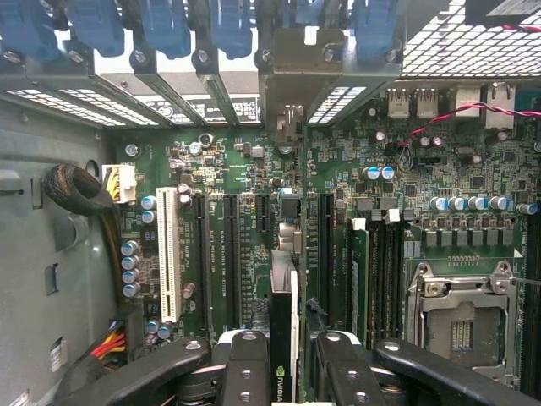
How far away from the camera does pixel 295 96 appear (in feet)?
0.442

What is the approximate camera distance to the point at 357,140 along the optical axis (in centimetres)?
21.7

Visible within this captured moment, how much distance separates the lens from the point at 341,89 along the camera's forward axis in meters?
0.126

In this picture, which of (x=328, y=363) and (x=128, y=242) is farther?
(x=128, y=242)

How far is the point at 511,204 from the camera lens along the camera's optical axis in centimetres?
22.3

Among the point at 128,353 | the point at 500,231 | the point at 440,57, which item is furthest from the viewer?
the point at 500,231

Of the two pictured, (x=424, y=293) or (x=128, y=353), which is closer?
(x=128, y=353)

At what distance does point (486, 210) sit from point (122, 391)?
235mm

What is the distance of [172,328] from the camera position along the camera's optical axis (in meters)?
0.222

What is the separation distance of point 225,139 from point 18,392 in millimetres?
164

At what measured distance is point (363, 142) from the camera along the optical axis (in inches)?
8.55

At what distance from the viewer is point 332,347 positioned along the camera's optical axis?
101mm

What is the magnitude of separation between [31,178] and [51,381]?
3.89 inches

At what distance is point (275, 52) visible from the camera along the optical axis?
0.346 ft

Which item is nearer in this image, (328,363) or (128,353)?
(328,363)

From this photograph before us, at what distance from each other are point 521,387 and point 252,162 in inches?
9.63

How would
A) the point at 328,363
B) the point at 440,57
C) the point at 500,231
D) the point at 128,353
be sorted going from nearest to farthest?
the point at 328,363
the point at 440,57
the point at 128,353
the point at 500,231

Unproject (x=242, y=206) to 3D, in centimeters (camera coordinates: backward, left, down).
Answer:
(-22.0, 1.8, 0.0)

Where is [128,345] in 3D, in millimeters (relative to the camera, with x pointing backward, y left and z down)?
(-202, 86, 85)

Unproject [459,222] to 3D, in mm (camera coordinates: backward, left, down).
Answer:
(-222, -128, 11)

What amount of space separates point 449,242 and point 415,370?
0.155 meters

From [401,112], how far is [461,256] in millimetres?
107

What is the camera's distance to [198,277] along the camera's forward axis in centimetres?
22.2
